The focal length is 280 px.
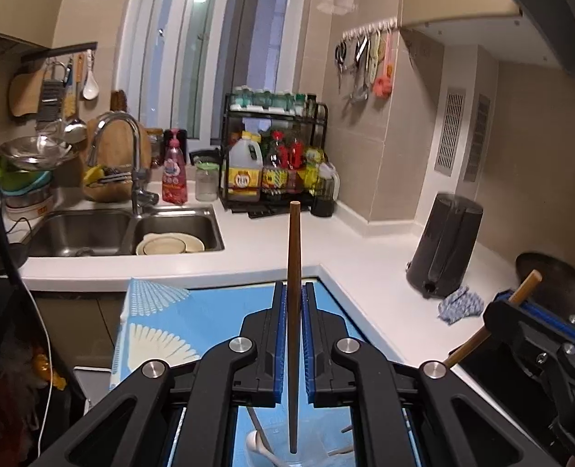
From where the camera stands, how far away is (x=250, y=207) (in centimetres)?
100.5

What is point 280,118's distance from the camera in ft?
3.25

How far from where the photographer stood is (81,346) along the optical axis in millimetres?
596

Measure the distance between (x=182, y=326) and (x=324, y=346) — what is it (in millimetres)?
508

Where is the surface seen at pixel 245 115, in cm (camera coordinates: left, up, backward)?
(15.3, 42.4, -93.6)

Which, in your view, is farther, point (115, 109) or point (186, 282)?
point (115, 109)

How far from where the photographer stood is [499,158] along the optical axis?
715 mm

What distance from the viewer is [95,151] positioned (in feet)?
2.15

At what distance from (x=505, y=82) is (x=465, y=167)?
356 mm

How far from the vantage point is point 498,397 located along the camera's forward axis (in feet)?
1.06

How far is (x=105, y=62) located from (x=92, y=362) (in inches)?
41.46

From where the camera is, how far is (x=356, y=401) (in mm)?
64

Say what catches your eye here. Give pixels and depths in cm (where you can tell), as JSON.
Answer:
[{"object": "sink", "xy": [126, 233]}, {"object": "bottle rack", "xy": [276, 169], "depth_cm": 101.3}, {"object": "brown wooden chopstick", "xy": [294, 233]}, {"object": "white spoon", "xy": [256, 441]}, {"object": "dark kettle", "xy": [445, 247], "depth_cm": 54.3}]

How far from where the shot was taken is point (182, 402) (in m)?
0.07

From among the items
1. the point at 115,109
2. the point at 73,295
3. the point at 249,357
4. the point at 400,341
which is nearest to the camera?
the point at 249,357

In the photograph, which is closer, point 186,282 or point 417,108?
point 186,282

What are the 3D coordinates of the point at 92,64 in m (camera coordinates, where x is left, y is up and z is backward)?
(0.755, 0.631, -0.726)

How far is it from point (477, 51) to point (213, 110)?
1039mm
